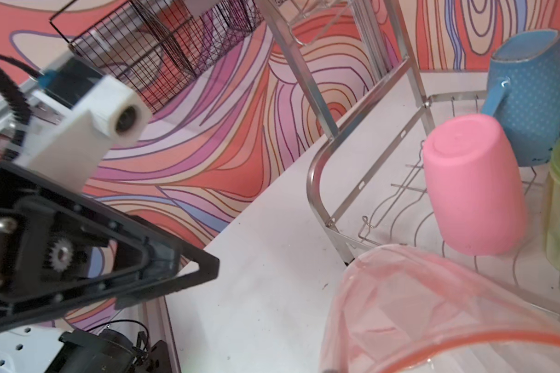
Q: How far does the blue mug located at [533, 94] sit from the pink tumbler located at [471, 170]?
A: about 0.115 metres
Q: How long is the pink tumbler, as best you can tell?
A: about 0.120 metres
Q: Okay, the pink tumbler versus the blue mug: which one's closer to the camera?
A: the pink tumbler
